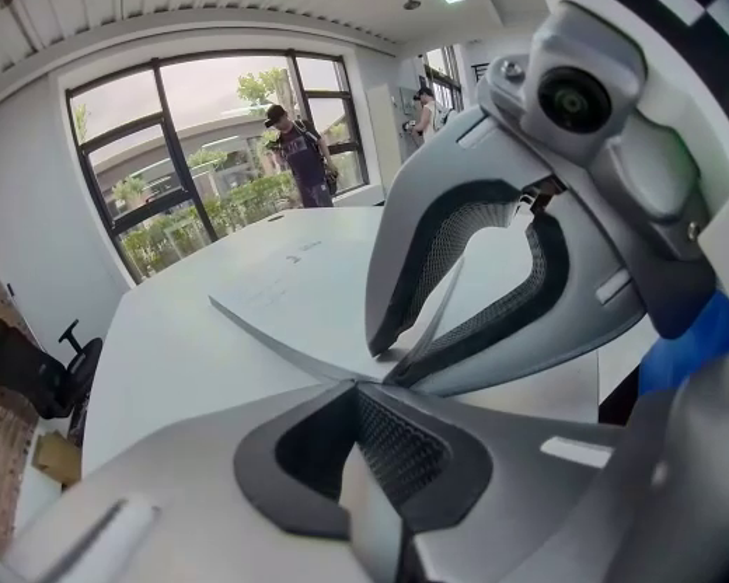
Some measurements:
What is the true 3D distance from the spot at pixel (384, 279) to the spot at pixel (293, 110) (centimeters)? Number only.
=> 322.4
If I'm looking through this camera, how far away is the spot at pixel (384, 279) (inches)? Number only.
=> 4.5
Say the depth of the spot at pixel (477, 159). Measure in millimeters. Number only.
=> 88
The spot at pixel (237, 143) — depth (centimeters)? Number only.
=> 182.0
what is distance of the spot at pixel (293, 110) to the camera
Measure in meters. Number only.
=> 2.111
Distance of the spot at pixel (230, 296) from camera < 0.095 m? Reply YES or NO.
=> NO
